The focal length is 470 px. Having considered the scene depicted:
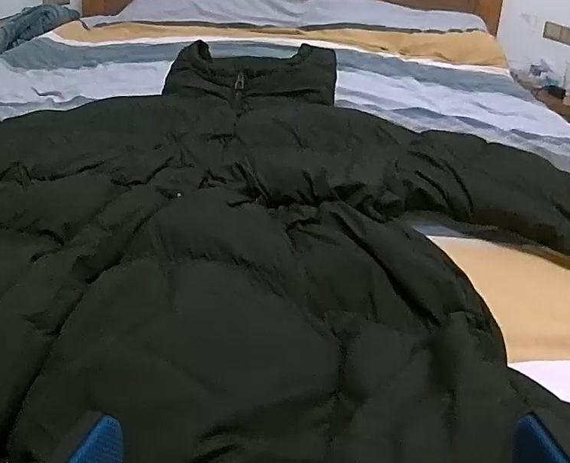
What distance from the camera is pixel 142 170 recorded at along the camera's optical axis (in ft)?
1.564

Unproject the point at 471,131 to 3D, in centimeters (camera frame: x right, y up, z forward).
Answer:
(33.2, 18.7, 78.9)

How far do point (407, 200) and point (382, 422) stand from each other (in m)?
0.333

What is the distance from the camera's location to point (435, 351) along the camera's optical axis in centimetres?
23.8

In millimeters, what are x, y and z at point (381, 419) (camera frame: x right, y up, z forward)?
(40, -78, 182)

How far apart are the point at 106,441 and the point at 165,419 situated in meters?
0.107

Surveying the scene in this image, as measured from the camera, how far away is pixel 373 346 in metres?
0.263

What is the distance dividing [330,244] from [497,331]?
0.488ft

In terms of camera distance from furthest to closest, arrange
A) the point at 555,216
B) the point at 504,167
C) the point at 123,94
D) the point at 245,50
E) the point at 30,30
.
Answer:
the point at 30,30
the point at 245,50
the point at 123,94
the point at 504,167
the point at 555,216

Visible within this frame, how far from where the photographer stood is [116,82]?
3.093ft

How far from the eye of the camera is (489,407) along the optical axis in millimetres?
173

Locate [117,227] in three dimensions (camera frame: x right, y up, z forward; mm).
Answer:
(-126, 5, 340)

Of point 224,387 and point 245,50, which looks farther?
point 245,50

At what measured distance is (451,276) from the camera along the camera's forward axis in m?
0.343

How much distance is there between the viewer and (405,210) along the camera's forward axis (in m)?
0.499

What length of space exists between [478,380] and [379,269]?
0.588 feet

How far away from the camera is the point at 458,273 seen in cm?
34.9

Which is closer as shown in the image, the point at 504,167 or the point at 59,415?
the point at 59,415

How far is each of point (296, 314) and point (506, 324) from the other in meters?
0.192

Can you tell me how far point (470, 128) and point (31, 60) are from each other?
115.5 centimetres

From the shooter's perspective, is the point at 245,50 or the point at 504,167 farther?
the point at 245,50

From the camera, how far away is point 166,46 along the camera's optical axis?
4.223 feet

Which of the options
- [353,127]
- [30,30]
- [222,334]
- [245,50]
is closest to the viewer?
[222,334]
